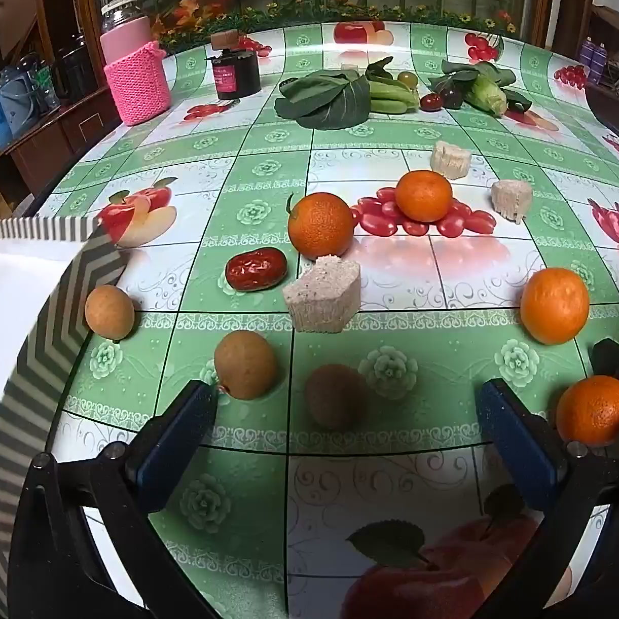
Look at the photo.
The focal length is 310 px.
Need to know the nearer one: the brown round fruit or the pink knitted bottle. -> the brown round fruit
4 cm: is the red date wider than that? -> no
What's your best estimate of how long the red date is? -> 2.9 cm
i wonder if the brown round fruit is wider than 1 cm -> yes
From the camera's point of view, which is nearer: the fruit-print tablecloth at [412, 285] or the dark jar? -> the fruit-print tablecloth
